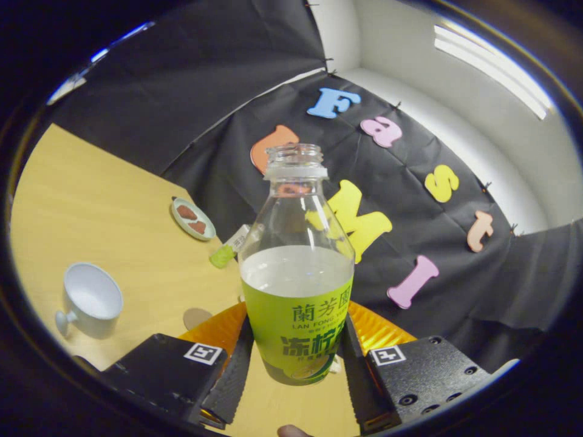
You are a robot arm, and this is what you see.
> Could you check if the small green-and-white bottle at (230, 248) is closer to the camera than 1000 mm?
Yep.
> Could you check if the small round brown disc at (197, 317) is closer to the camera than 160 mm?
Nope.
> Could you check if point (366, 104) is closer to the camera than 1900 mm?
Yep.
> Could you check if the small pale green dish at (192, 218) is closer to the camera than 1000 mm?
Yep.
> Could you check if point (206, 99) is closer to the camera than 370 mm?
Nope.
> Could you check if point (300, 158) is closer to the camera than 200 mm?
Yep.
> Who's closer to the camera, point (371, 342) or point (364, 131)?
Point (371, 342).
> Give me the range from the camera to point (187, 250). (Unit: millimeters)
About 560 mm.
